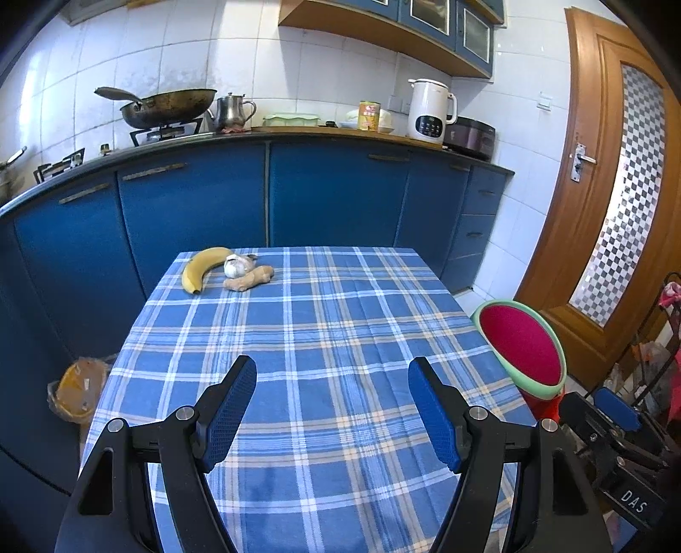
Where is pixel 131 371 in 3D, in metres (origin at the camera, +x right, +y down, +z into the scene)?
(-0.267, 0.106, 0.256)

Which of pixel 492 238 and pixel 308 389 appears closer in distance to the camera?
pixel 308 389

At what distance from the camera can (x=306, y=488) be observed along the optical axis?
7.43 inches

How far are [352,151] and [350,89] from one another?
25.80 inches

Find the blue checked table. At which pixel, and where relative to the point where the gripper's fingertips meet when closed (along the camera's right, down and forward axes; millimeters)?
(323, 341), offset (-16, 34, 221)

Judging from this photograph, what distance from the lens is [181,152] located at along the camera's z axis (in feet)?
1.519

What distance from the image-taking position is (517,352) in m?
0.503

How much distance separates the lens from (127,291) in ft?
1.819

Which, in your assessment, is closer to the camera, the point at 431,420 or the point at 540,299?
the point at 431,420

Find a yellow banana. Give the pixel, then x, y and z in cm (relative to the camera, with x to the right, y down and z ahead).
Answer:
(203, 267), at (-24.3, -4.3, 44.1)

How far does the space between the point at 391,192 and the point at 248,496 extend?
0.866 m

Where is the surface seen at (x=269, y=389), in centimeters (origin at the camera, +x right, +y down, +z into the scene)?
(-7.4, 11.2, 27.8)

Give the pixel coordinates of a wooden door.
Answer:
[616, 191]

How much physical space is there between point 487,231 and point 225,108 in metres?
1.402

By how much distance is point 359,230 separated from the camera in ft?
2.763

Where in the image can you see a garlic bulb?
[236, 267]

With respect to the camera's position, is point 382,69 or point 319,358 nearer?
point 319,358

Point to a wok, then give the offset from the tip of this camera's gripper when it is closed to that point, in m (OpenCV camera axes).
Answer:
(170, 106), offset (-0.449, -0.540, 0.349)

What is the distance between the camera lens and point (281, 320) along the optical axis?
14.81 inches

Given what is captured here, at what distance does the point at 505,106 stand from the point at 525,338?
51.32 inches

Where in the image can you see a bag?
(81, 391)

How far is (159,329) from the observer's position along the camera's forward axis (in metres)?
0.327

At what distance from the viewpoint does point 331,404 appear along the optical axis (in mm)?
270
